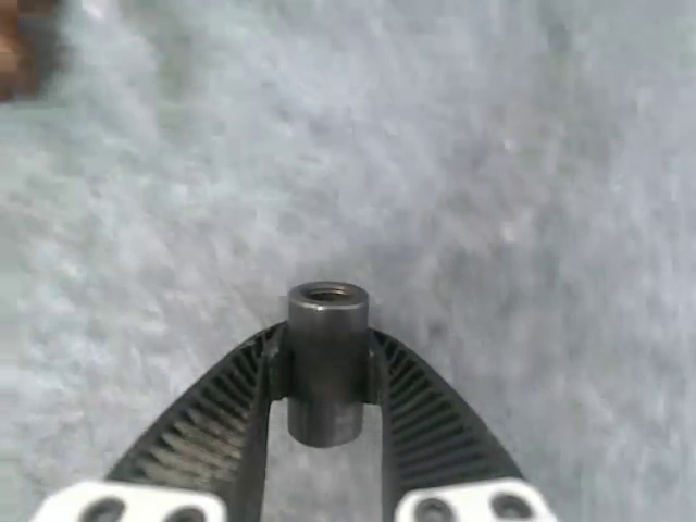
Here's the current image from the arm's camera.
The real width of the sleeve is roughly 1.9 cm.
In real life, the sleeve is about 3.9 cm long.
